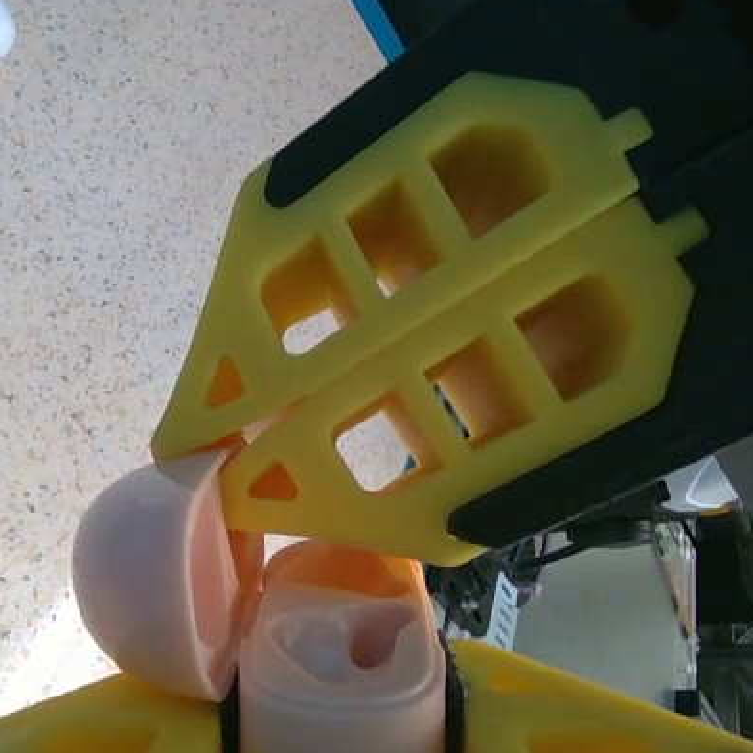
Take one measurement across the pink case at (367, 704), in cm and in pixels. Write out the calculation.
Actual size ≈ 1.9 cm
Opposite edges: (240, 704), (445, 704)
Size in pixels = 445 - 240 = 205 px
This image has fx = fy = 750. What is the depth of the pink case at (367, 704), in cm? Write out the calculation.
Distance = focal length × actual size / size in pixels = 750 × 1.9 / 205 = 7.0 cm
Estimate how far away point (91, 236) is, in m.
0.332
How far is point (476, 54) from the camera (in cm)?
7.6
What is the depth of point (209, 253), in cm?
39.1
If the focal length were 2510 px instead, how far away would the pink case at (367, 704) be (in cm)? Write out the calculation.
Distance = focal length × actual size / size in pixels = 2510 × 1.9 / 205 = 23.3 cm
